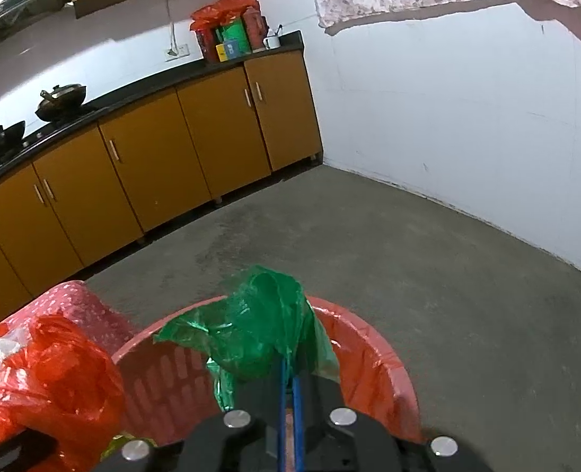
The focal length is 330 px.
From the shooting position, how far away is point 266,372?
0.097 meters

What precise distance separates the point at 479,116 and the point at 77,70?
2.143 m

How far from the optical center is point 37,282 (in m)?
1.339

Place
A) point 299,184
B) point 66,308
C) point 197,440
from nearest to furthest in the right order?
point 197,440 < point 66,308 < point 299,184

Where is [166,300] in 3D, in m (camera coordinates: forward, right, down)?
(1.194, -0.489, 0.246)

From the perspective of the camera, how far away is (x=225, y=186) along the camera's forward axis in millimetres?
1766

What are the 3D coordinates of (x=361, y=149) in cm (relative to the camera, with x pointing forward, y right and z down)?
(166.1, 37.5, -46.5)

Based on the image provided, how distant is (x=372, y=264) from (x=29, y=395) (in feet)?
3.549

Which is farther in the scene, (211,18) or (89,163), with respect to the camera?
(211,18)

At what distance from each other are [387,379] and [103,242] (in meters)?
1.658

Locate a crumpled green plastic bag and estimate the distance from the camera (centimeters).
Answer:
[257,321], 10.8 centimeters

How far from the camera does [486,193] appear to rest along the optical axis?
1097mm

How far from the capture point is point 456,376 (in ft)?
2.163

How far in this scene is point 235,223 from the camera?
1.604 metres

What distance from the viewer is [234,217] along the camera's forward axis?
165.7 cm

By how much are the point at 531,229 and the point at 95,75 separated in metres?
2.394

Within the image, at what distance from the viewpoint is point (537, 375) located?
22.62 inches

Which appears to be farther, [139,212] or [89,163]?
[139,212]
